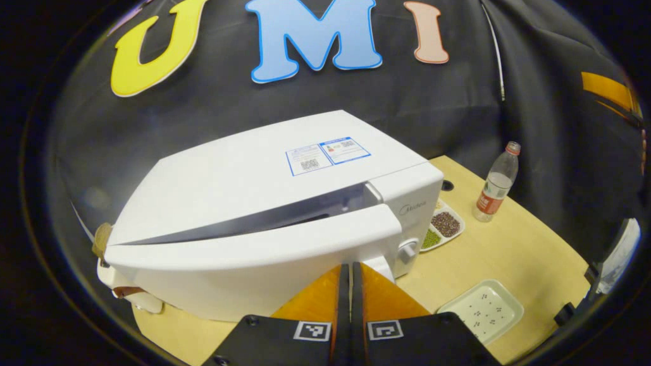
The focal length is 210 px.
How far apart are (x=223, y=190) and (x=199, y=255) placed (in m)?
0.10

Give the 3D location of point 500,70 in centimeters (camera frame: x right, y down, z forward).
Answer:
(74.8, -56.7, 49.3)

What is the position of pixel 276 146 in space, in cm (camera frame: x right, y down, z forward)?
(-7.2, -5.9, 28.2)

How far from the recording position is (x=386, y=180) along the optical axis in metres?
0.18

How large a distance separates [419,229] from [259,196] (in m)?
0.19

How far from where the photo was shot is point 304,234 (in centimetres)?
13.4

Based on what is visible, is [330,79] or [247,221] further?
[330,79]

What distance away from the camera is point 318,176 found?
0.652ft

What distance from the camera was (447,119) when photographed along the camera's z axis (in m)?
0.62

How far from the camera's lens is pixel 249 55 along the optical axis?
37.4cm

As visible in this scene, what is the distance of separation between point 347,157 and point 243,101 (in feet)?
1.23

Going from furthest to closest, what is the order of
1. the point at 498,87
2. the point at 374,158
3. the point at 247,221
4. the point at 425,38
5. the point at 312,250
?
the point at 498,87, the point at 425,38, the point at 374,158, the point at 247,221, the point at 312,250

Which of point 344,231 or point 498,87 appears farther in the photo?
point 498,87

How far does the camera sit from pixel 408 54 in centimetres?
47.2

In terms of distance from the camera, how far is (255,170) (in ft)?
0.74

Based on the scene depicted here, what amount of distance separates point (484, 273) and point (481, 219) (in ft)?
0.57

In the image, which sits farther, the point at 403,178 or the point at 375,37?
the point at 375,37

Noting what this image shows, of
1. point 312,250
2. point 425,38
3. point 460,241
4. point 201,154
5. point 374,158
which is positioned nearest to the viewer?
point 312,250

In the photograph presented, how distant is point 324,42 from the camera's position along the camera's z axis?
0.40 metres

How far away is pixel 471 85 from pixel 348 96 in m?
0.54

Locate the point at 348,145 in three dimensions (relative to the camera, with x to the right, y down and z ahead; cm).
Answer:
(2.9, -5.5, 25.1)

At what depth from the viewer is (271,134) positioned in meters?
0.33

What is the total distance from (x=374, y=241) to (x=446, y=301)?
1.028 feet
